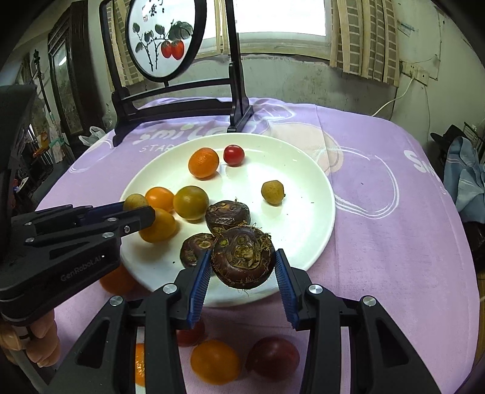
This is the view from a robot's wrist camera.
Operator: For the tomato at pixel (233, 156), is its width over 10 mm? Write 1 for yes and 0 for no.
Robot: 1
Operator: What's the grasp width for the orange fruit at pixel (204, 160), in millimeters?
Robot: I'd say 44 mm.
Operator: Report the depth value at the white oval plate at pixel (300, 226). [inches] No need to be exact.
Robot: Around 8 in.
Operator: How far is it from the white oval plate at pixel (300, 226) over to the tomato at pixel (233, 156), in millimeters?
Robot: Best guess: 136 mm.
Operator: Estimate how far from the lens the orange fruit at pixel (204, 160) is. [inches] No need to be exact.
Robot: The camera is 9 in from the orange fruit at pixel (204, 160).
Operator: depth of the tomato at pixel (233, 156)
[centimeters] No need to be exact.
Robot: 26 cm from the camera.
